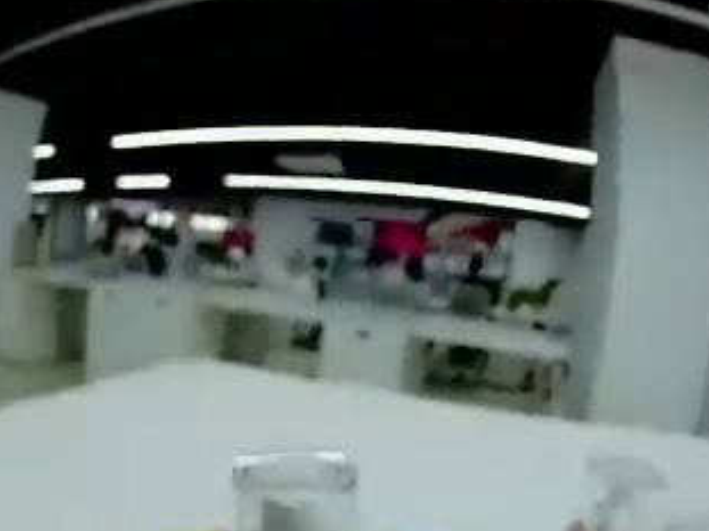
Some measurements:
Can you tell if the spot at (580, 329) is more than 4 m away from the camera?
No.
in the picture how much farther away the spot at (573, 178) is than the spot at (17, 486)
4.28 m.
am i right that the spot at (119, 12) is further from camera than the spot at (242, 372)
Yes.
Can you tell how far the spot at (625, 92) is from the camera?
2.33 m.
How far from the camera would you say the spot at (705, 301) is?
2.13 m.
